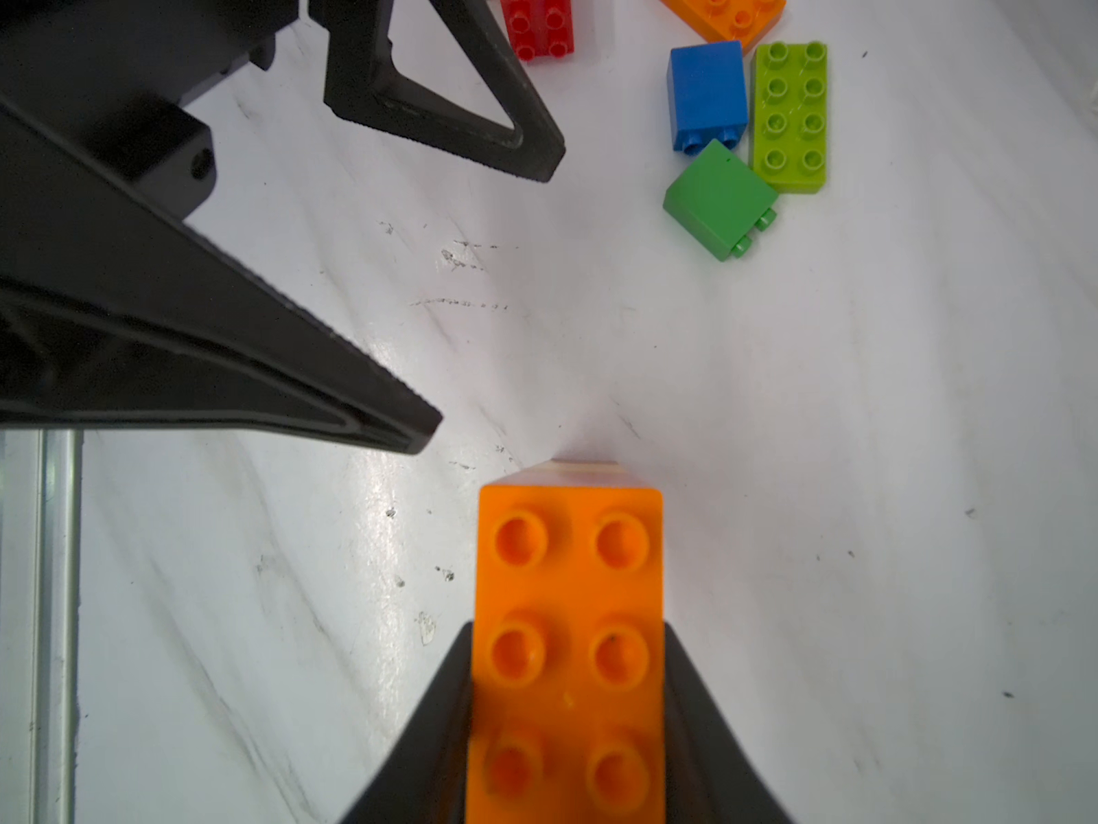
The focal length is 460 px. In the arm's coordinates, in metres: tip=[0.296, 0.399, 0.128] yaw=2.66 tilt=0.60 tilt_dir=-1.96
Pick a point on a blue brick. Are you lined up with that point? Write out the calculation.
Blue brick: pixel (704, 78)
Going straight down, the gripper lands at: (566, 657)
Gap right in the image ≈ 0.055 m
Gap up in the image ≈ 0.198 m
Image right, in the arm's axes = (cos(yaw), sin(yaw)) = (cos(2.66), sin(2.66)) = (-0.886, 0.463)
Image up, in the arm's axes = (-sin(yaw), cos(yaw)) = (-0.463, -0.886)
Move = gap right × image right + gap up × image up = 0.055 × (-0.886, 0.463) + 0.198 × (-0.463, -0.886) = (-0.140, -0.150) m
Target = tip + move = (0.296, 0.399) + (-0.140, -0.150) = (0.156, 0.249) m
Length of the move = √((-0.140)² + (-0.150)²) = 0.205 m
Lined up (within 0.02 m)? 0.205 ≥ 0.02, so no
